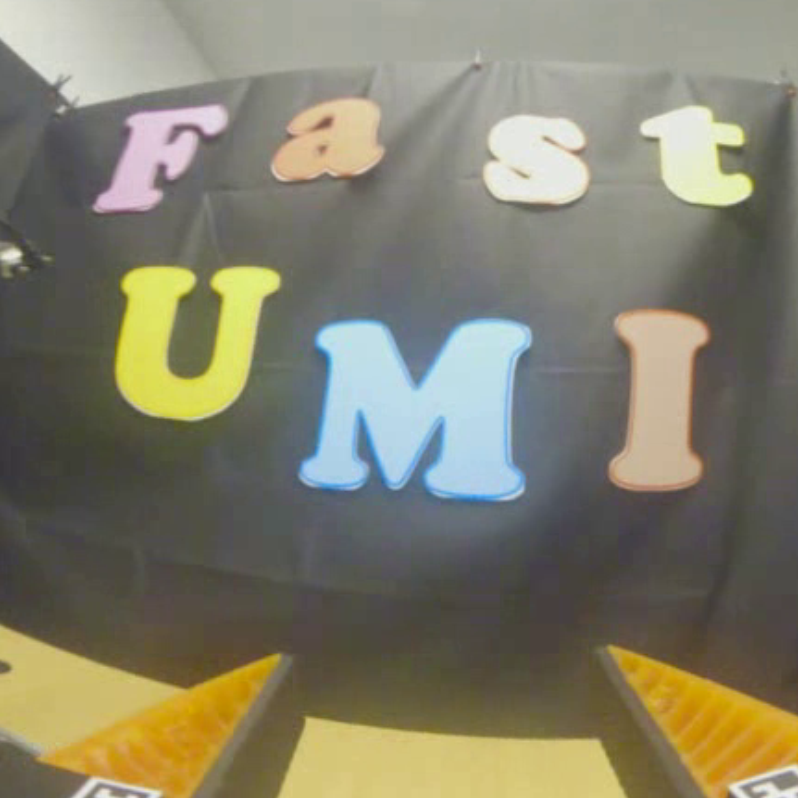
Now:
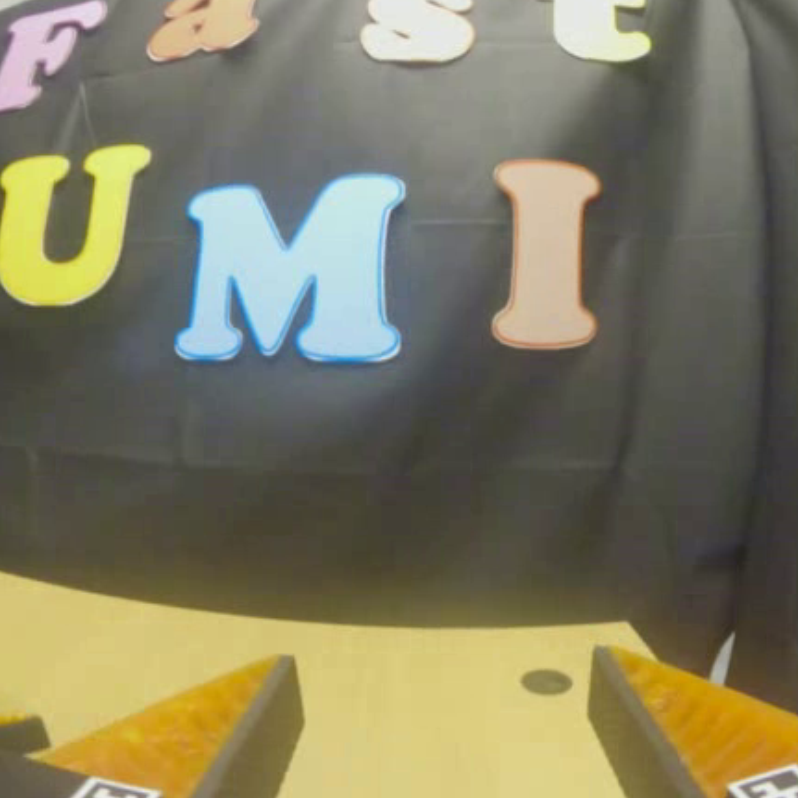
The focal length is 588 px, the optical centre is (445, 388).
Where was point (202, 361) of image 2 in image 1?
[327, 489]
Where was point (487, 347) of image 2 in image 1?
[603, 489]
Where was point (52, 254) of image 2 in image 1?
[177, 369]
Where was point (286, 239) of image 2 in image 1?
[415, 379]
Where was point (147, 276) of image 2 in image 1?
[273, 401]
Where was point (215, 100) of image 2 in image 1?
[342, 229]
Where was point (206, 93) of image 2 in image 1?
[332, 219]
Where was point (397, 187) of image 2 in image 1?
[523, 335]
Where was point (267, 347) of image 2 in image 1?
[393, 481]
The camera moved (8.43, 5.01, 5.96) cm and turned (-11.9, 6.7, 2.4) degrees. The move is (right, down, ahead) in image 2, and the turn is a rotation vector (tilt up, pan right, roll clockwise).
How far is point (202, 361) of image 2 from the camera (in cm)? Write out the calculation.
In image 1: (327, 489)
Lens distortion: too large to triangulate
Depth ~ 87.7 cm
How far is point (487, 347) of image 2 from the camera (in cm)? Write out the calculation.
In image 1: (603, 489)
Lens distortion: too large to triangulate
Depth ~ 87.4 cm
